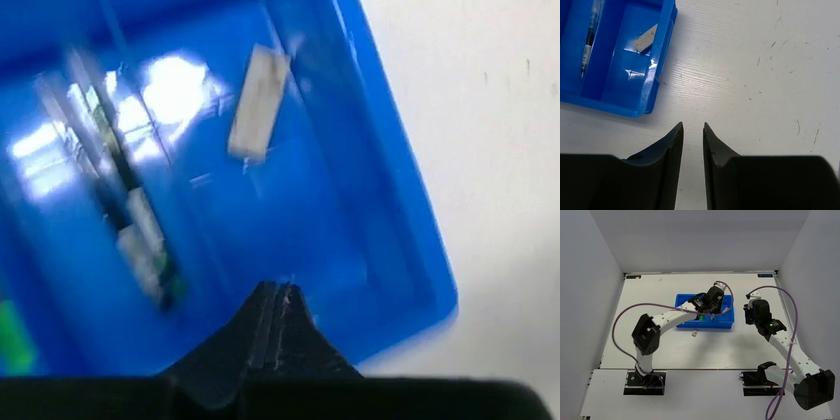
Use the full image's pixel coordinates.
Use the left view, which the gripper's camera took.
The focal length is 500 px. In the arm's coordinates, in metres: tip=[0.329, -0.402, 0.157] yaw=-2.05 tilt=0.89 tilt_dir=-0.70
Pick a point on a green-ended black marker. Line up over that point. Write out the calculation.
Green-ended black marker: at (8, 338)
Where the gripper would land: (227, 263)
Offset right in the picture ≈ -0.108 m
Offset up in the picture ≈ -0.033 m
Picture right, in the arm's axes = (cos(yaw), sin(yaw)) = (cos(-2.05), sin(-2.05)) = (-0.461, -0.887)
Picture up, in the arm's axes = (-sin(yaw), cos(yaw)) = (0.887, -0.461)
Move = offset right × picture right + offset up × picture up = -0.108 × (-0.461, -0.887) + (-0.033) × (0.887, -0.461) = (0.021, 0.111) m
Goal = tip + move = (0.329, -0.402) + (0.021, 0.111) = (0.350, -0.291) m
Length of the move = √(0.021² + 0.111²) = 0.113 m
Lined up before moving (within 0.02 m)? 0.113 ≥ 0.02, so no
